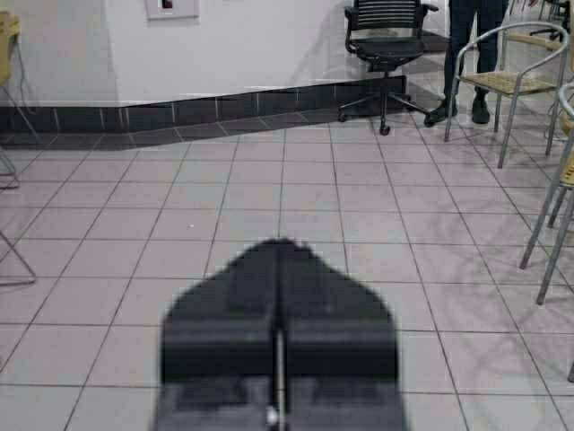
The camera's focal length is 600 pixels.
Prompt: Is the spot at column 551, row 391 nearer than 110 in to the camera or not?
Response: Yep.

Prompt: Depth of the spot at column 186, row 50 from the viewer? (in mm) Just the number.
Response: 3394

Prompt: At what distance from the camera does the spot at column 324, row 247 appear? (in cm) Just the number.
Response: 244.9

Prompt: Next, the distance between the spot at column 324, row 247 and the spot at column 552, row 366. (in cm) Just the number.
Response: 97.2

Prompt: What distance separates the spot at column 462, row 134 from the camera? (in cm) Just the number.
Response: 351.5

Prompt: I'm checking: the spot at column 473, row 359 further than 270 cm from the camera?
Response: Nope.

